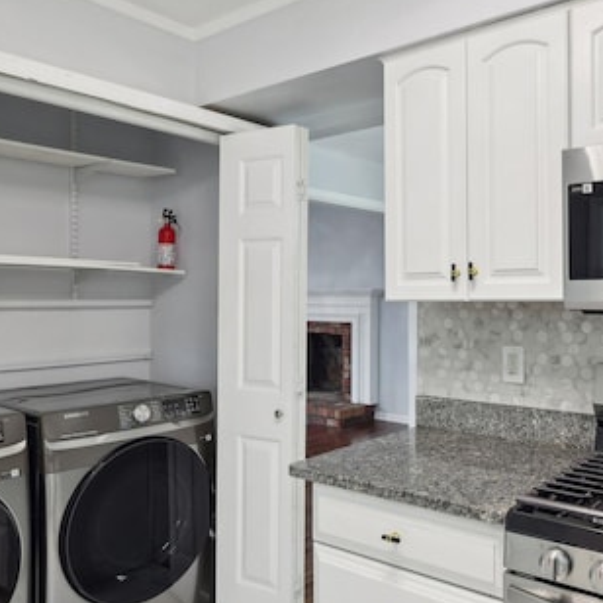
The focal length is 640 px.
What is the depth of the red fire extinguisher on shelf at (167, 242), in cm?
296.9
